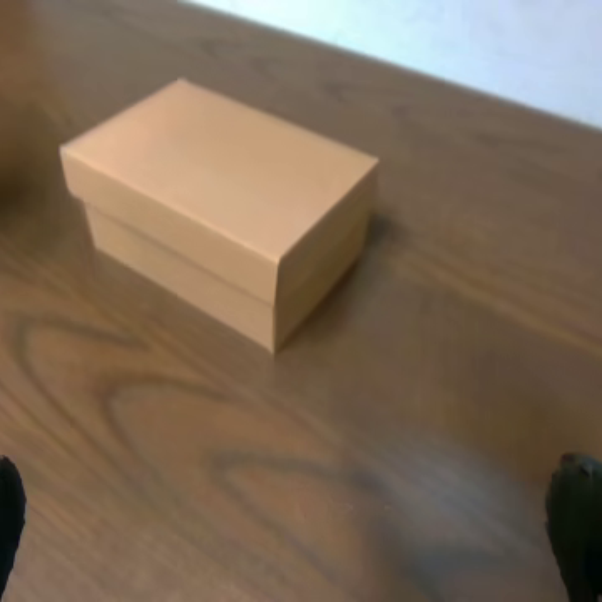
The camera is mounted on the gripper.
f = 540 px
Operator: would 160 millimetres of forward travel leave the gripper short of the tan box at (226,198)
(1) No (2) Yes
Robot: (2) Yes
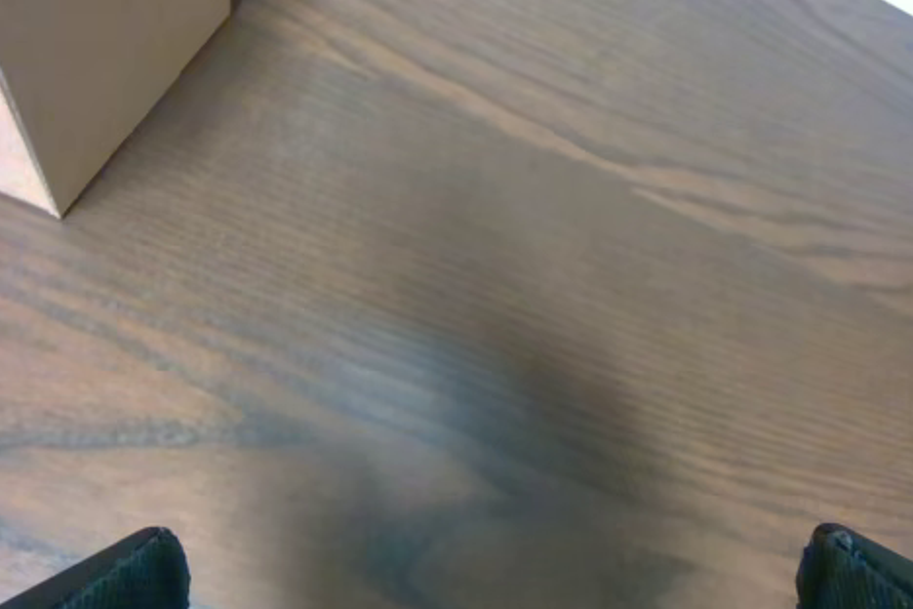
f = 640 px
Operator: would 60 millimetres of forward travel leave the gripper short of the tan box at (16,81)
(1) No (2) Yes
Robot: (2) Yes
